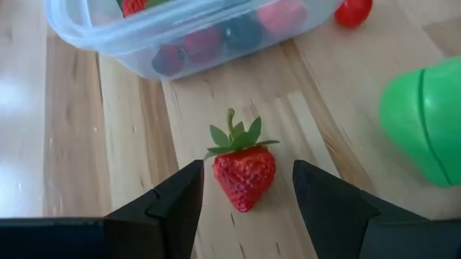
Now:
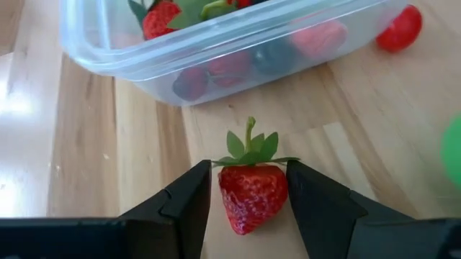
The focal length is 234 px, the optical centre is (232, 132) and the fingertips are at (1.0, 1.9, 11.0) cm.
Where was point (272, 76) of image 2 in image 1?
[242, 52]
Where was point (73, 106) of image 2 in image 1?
[61, 84]
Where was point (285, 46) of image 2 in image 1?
[252, 23]
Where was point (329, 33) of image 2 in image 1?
[290, 10]
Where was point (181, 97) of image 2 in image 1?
[161, 73]
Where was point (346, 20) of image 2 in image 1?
out of view
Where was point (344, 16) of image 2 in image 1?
out of view
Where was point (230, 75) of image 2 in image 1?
[203, 52]
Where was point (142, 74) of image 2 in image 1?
[123, 48]
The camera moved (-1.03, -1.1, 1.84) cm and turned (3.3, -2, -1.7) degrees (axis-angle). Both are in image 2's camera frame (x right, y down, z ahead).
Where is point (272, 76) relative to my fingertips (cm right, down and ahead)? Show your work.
Same point in image 1: (242, 52)
Lens distortion: small
Without the rotation = (242, 52) rotated by (-3.3, 2, 1.7) degrees = (252, 67)
Parallax in x = 252 − 272 = -20 px
Pixels from centre = 252 − 232 = 20 px
Depth = (focal length × move right − pixels from centre × move ahead) ÷ parallax = (234 × (-1.03) − 20 × 1.84) ÷ (-20) = (-241.02 − 36.8) ÷ (-20) = -277.82 ÷ (-20) = 13.9 cm
Right of the camera = (x − centre x) × depth ÷ focal length = (272 − 232) × 13.9 ÷ 234 = 2.4 cm
Down from the camera = (y − centre y) × depth ÷ focal length = (76 − 132) × 13.9 ÷ 234 = -3.3 cm
Offset = (right, down, depth) − fingertips = (2.4, -3.3, 13.9) − (1.0, 1.9, 11.0) = (1.4, -5.2, 2.9) cm
Between the fingers? no
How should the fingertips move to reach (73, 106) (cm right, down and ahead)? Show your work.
Same point in image 1: (61, 84)
Lens distortion: small
Without the rotation = (61, 84) rotated by (-3.3, 2, 1.7) degrees = (76, 94)
Parallax in y = 94 − 106 = -12 px
Pixels from centre = 94 − 132 = -38 px
Depth = (focal length × move down − pixels from centre × move ahead) ÷ parallax = (234 × (-1.1) − (-38) × 1.84) ÷ (-12) = (-257.4 − (-69.92)) ÷ (-12) = -187.48 ÷ (-12) = 15.6 cm
Right of the camera = (x − centre x) × depth ÷ focal length = (73 − 232) × 15.6 ÷ 234 = -10.6 cm
Down from the camera = (y − centre y) × depth ÷ focal length = (106 − 132) × 15.6 ÷ 234 = -1.7 cm
Offset = (right, down, depth) − fingertips = (-10.6, -1.7, 15.6) − (1.0, 1.9, 11.0) = (-11.6, -3.6, 4.6) cm
Between the fingers? no
